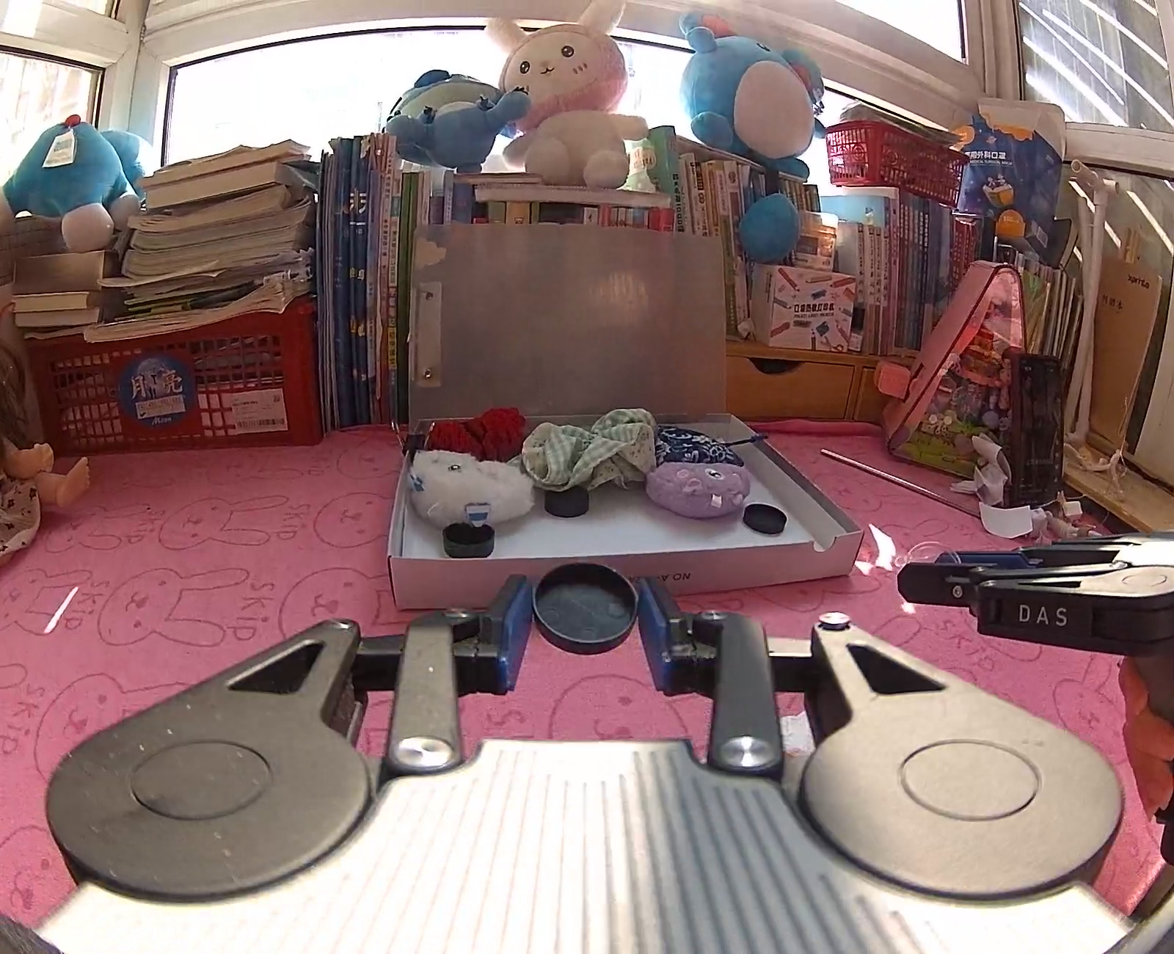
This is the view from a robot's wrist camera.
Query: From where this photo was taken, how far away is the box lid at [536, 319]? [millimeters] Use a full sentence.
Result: The box lid at [536, 319] appears at a camera distance of 523 mm.
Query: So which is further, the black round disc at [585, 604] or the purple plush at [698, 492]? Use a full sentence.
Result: Depth comparison of the black round disc at [585, 604] and the purple plush at [698, 492]: the farther is the purple plush.
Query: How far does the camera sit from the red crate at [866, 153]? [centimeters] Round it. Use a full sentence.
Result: Along the camera's viewing axis, the red crate at [866, 153] is 59 cm out.
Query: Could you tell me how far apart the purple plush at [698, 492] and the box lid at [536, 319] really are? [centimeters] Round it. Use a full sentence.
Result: In the real scene, the purple plush at [698, 492] and the box lid at [536, 319] are separated by 25 cm, point to point.
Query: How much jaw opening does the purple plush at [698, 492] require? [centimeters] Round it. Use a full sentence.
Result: The real width of the purple plush at [698, 492] is roughly 4 cm.
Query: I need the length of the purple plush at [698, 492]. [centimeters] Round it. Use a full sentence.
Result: The overall length of the purple plush at [698, 492] works out to 8 cm.
